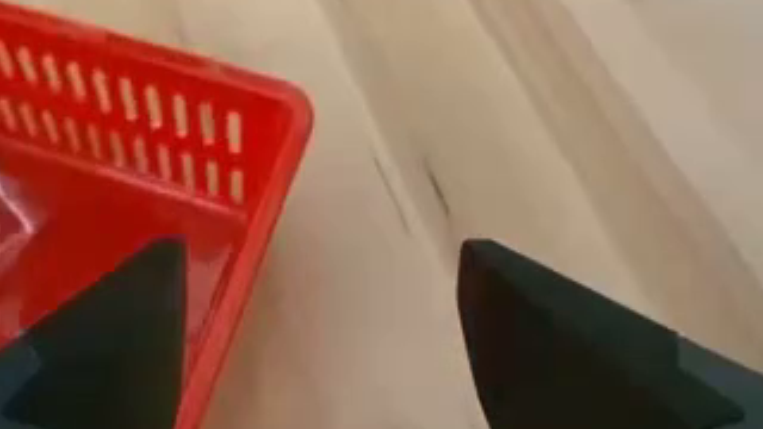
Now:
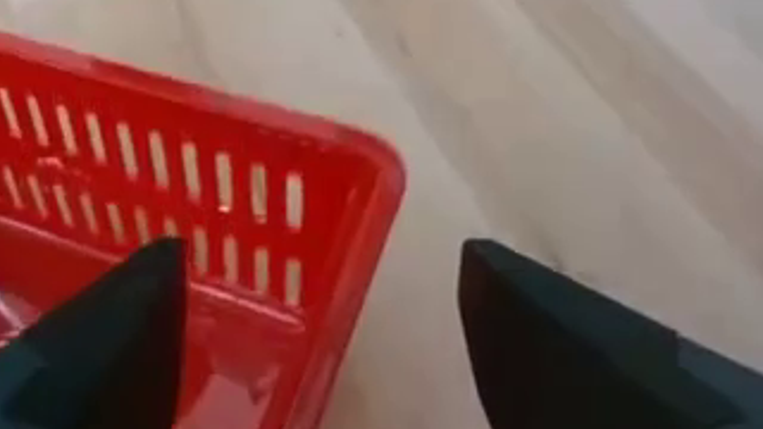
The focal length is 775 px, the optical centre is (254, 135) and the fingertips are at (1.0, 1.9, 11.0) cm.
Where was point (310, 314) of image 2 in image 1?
[247, 212]
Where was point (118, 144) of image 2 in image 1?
[94, 85]
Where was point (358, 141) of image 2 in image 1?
[283, 91]
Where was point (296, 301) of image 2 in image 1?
[239, 198]
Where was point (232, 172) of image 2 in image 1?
[186, 109]
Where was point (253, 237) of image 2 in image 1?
[204, 154]
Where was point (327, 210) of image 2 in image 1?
[260, 139]
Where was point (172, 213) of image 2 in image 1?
[140, 135]
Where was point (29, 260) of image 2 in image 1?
[23, 170]
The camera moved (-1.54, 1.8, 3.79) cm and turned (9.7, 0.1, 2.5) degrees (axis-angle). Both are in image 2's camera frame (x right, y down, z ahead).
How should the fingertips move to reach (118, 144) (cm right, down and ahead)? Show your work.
Same point in image 1: (94, 85)
Lens distortion: small
Corrected for the turn = (94, 85) rotated by (-9.7, -0.1, -2.5) degrees = (93, 224)
Shift in y = 224 - 144 = 80 px
Pixels from centre = 224 - 135 = 89 px
Depth = (focal length * move down - pixels from centre * move ahead) / shift = (775 * 1.8 - 89 * 3.79) / 80 = (1395 - 337.31) / 80 = 1057.69 / 80 = 13.2 cm
Right of the camera = (x - centre x) * depth / focal length = (118 - 254) * 13.2 / 775 = -2.3 cm
Down from the camera = (y - centre y) * depth / focal length = (144 - 135) * 13.2 / 775 = 0.2 cm
Offset = (right, down, depth) - fingertips = (-2.3, 0.2, 13.2) - (1.0, 1.9, 11.0) = (-3.3, -1.7, 2.2) cm
Between the fingers? no
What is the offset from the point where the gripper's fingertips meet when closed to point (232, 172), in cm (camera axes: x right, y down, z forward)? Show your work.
Same point in image 1: (186, 109)
Lens distortion: small
Corrected for the turn = (186, 109) rotated by (-9.7, -0.1, -2.5) degrees = (186, 244)
Shift in y = 244 - 172 = 72 px
Pixels from centre = 244 - 135 = 109 px
Depth = (focal length * move down - pixels from centre * move ahead) / shift = (775 * 1.8 - 109 * 3.79) / 72 = (1395 - 413.11) / 72 = 981.89 / 72 = 13.6 cm
Right of the camera = (x - centre x) * depth / focal length = (232 - 254) * 13.6 / 775 = -0.4 cm
Down from the camera = (y - centre y) * depth / focal length = (172 - 135) * 13.6 / 775 = 0.6 cm
Offset = (right, down, depth) - fingertips = (-0.4, 0.6, 13.6) - (1.0, 1.9, 11.0) = (-1.4, -1.3, 2.6) cm
Between the fingers? no
